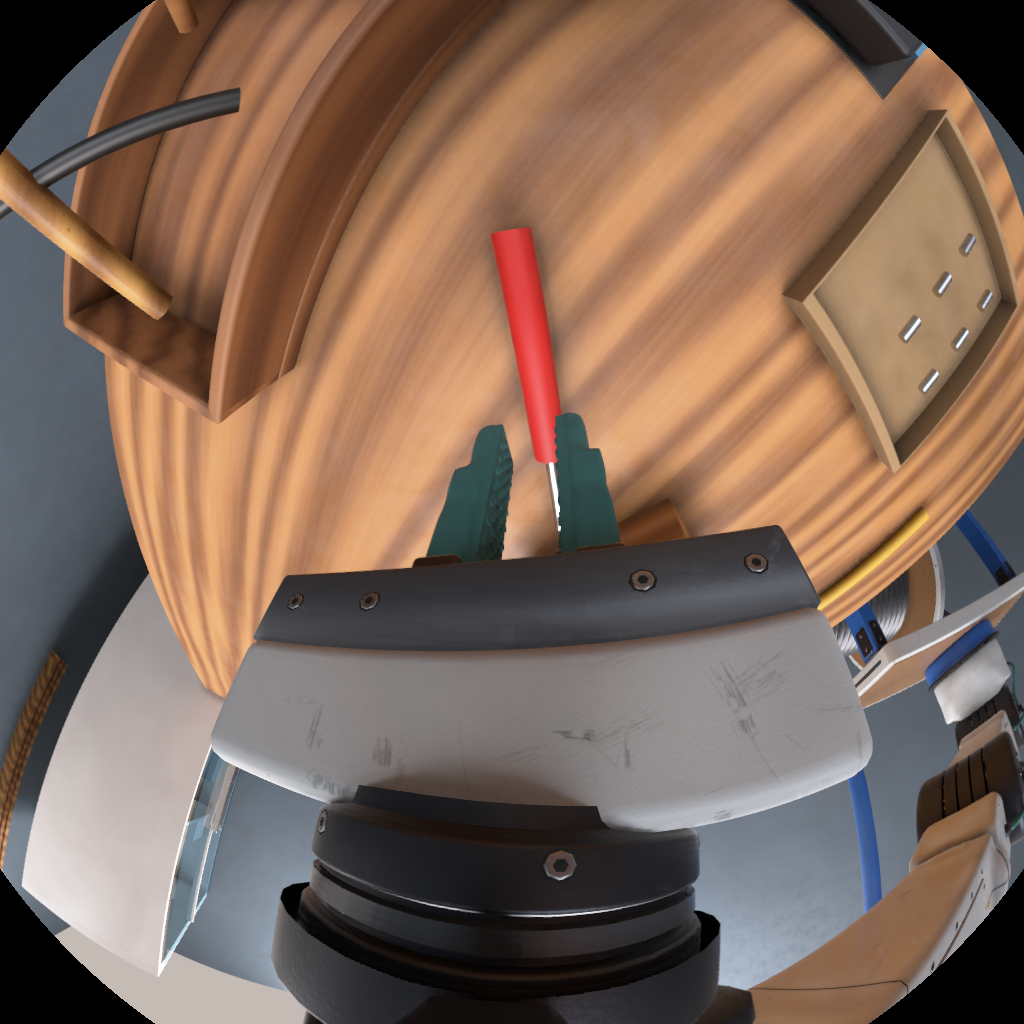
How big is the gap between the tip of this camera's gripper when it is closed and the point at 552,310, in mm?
85

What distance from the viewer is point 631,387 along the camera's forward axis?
205 millimetres

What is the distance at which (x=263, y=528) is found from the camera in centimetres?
30.9

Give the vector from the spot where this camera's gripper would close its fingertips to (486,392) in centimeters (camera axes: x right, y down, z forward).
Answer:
(-2.4, -4.2, 6.5)

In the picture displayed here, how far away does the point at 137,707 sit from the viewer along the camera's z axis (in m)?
0.652

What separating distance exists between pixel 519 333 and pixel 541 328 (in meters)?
0.011

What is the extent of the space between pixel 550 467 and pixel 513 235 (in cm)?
13.4

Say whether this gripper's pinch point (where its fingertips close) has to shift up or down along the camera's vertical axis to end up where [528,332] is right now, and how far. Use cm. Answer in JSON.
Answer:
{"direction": "up", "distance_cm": 5.9}

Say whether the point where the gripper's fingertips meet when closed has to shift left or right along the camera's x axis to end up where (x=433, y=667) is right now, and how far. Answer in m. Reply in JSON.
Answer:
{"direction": "left", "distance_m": 0.021}

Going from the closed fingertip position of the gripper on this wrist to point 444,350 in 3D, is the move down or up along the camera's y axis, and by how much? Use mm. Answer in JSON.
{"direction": "up", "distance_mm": 63}

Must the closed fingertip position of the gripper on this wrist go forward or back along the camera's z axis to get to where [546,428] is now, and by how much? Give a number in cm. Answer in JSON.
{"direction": "forward", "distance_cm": 5.4}

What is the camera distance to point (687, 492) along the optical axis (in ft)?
0.816

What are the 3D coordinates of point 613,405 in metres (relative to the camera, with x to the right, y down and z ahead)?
(0.061, -0.064, 0.213)

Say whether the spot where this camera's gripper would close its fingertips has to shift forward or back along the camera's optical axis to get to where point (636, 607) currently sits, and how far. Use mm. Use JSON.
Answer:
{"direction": "back", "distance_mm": 95}

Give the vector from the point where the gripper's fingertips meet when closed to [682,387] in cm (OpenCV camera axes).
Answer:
(9.3, -4.5, 5.1)

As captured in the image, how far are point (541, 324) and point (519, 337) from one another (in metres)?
0.013

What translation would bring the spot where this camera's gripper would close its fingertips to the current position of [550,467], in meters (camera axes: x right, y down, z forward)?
(0.015, 0.002, 0.077)

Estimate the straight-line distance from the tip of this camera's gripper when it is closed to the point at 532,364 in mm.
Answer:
55

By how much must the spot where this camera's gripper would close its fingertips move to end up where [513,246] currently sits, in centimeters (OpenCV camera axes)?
(-0.8, -9.2, -0.8)

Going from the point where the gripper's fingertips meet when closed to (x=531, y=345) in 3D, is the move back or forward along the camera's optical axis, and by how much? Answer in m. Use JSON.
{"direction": "forward", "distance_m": 0.024}
